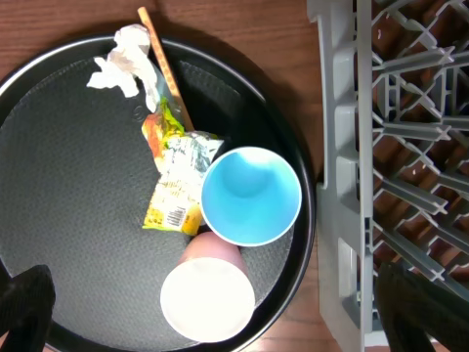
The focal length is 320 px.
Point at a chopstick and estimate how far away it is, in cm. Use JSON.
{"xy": [149, 20], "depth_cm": 26.9}
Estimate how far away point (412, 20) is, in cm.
26.7
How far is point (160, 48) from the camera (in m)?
0.275
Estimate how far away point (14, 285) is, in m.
0.080
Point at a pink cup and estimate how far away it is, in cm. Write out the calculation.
Position in the image: (207, 291)
Opposite edges: (176, 268), (250, 318)
Size in pixels = √((250 - 176)² + (318 - 268)²) = 89 px
True size ≈ 7.4 cm
Distance from the camera = focal length · true size / size in pixels = 320 · 7.4 / 89 = 26.6 cm
